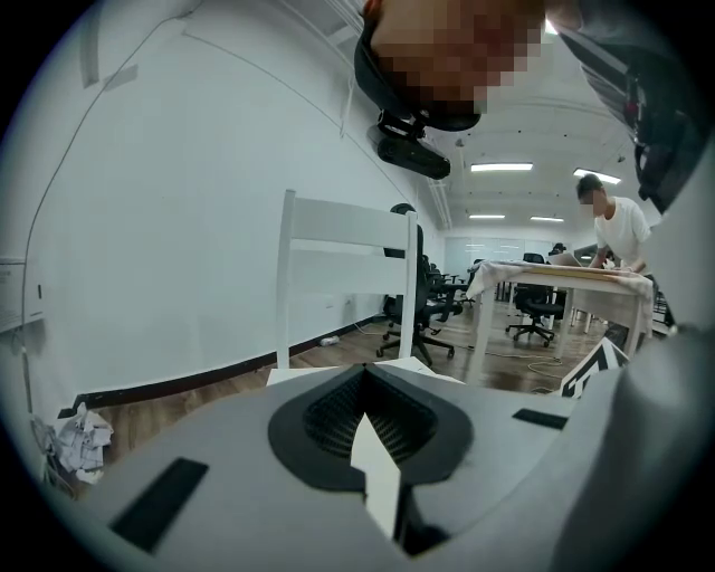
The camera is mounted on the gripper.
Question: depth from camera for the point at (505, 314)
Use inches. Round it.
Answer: The distance from the camera to the point at (505, 314) is 104 in.

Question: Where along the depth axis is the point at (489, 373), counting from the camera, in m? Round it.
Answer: The range from the camera to the point at (489, 373) is 0.94 m.

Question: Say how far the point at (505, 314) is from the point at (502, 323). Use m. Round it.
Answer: The distance from the point at (505, 314) to the point at (502, 323) is 0.82 m.

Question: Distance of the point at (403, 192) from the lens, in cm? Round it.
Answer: Measured from the camera, the point at (403, 192) is 277 cm away.

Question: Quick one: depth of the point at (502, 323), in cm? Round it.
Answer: In camera coordinates, the point at (502, 323) has a depth of 211 cm.

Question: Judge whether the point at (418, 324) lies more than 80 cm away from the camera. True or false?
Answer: true

